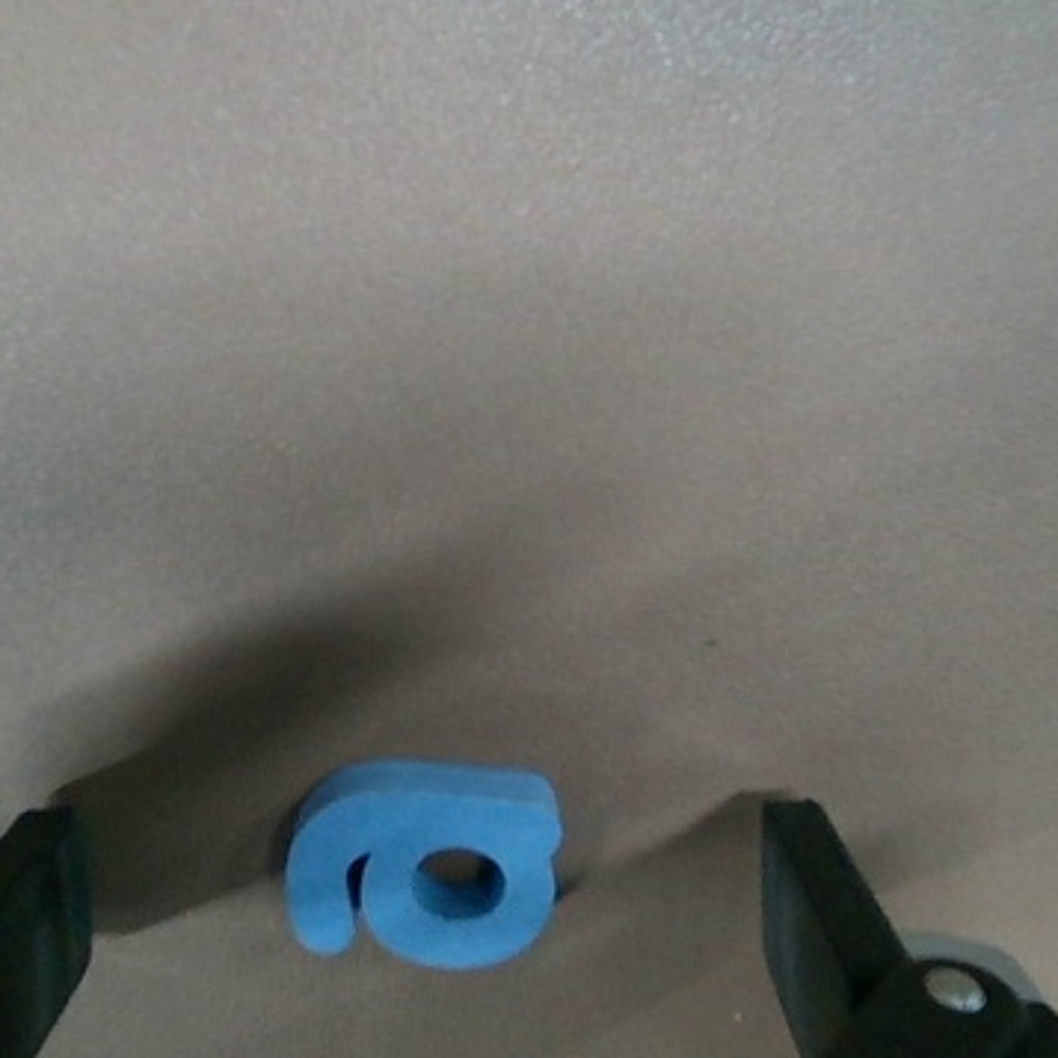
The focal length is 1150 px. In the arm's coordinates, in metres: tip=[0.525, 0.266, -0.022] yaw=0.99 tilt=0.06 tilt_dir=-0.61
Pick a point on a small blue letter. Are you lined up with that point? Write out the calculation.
Small blue letter: at (380, 813)
Where the gripper would land: (425, 819)
Offset right in the picture ≈ -0.004 m
Offset up in the picture ≈ 0.015 m
Picture right, in the arm's axes = (cos(yaw), sin(yaw)) = (cos(0.99), sin(0.99)) = (0.549, 0.836)
Picture up, in the arm's axes = (-sin(yaw), cos(yaw)) = (-0.836, 0.549)
Move = offset right × picture right + offset up × picture up = -0.004 × (0.549, 0.836) + 0.015 × (-0.836, 0.549) = (-0.015, 0.005) m
Goal = tip + move = (0.525, 0.266) + (-0.015, 0.005) = (0.510, 0.271) m
Distance to move = √((-0.015)² + 0.005²) = 0.016 m
Lined up (within 0.02 m)? 0.016 < 0.02, so yes
